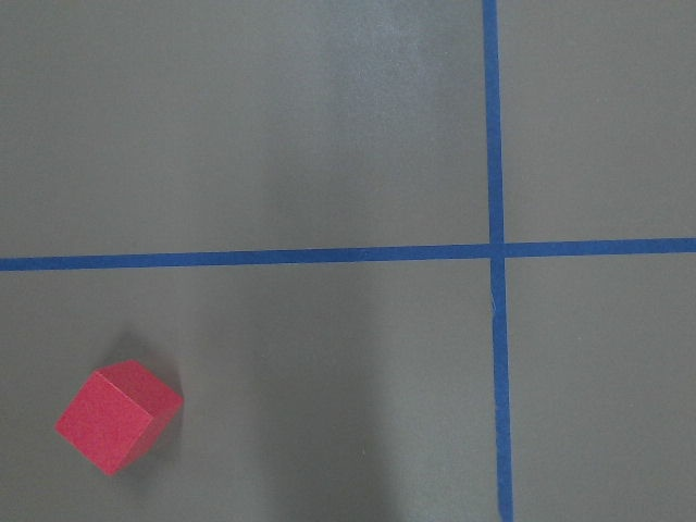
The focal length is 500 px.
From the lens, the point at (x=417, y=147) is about 366 mm away.
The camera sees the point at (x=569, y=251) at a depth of 354 mm.
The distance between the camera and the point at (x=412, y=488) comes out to 359 mm.
